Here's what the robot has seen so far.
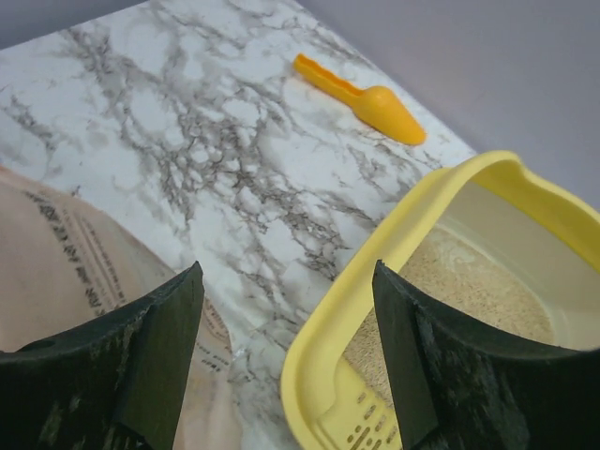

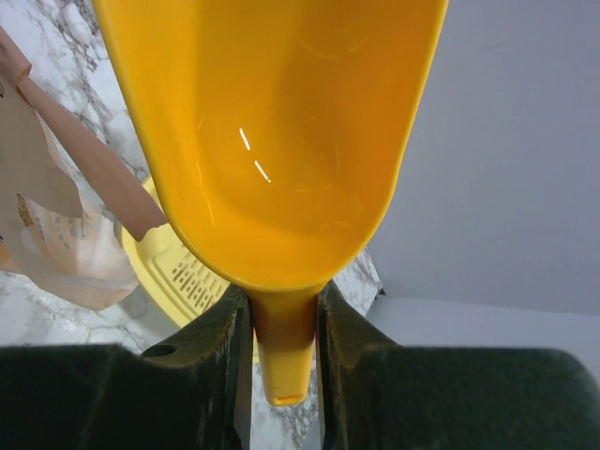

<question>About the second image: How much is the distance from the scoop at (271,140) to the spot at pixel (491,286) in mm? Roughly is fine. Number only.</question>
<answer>808</answer>
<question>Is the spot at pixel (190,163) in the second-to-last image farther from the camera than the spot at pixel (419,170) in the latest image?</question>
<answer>No</answer>
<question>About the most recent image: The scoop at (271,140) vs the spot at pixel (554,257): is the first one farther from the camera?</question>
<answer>No</answer>
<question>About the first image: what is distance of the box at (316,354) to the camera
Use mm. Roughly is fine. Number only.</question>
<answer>299</answer>
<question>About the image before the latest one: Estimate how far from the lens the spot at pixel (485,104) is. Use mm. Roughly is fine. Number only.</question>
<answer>537</answer>
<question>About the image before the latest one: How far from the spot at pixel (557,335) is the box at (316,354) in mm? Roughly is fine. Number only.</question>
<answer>340</answer>
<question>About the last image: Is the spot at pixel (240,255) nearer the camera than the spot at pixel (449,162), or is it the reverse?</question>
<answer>spot at pixel (240,255)</answer>
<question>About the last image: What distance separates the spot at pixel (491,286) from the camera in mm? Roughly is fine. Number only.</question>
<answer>786</answer>
